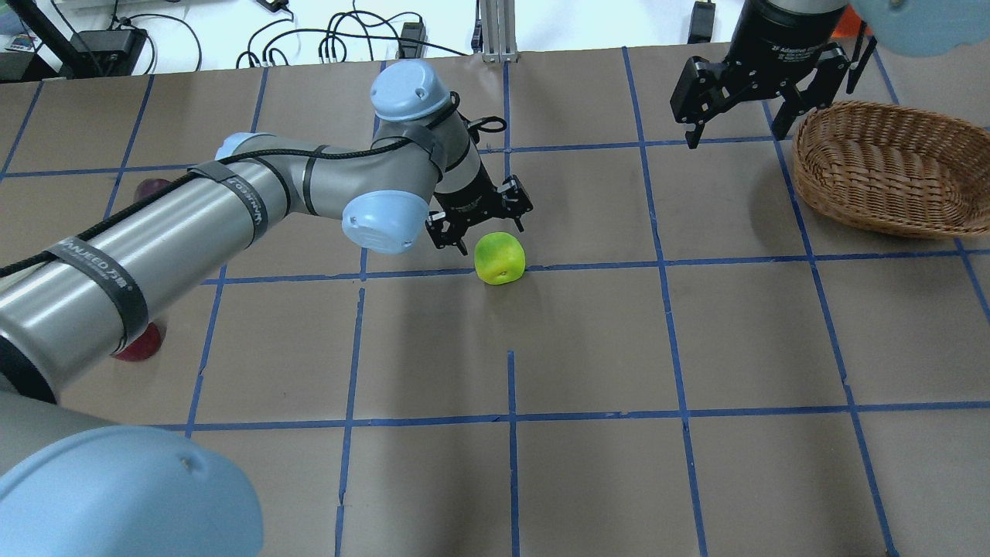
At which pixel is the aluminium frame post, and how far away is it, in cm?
(498, 16), 96.7 cm
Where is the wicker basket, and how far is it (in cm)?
(900, 171), 90.1 cm
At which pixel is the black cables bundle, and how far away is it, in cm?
(331, 39), 118.9 cm
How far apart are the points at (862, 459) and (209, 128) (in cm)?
122.4
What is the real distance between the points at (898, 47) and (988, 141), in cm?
80.9
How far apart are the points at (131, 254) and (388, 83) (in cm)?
28.8
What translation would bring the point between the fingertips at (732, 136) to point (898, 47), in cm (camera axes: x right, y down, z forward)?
-3.3, 2.5, -28.3
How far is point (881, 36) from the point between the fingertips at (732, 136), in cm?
28.7
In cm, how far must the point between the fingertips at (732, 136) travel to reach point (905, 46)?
28.8
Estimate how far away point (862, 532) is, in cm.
70.1
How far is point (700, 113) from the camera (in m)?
0.529
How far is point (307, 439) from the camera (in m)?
0.788
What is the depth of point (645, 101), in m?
1.007
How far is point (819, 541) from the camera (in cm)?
70.2
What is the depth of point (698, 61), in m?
0.493
